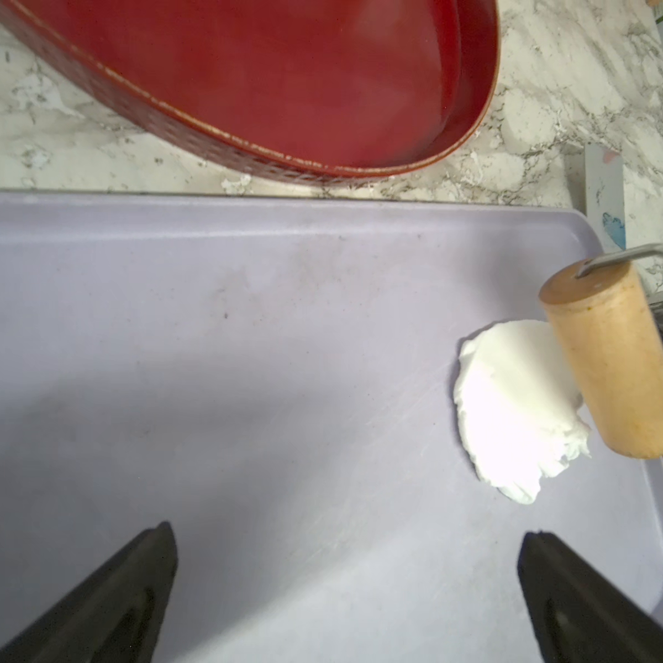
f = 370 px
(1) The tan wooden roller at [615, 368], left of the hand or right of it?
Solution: right
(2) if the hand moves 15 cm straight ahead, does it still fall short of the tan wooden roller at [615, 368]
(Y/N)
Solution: N
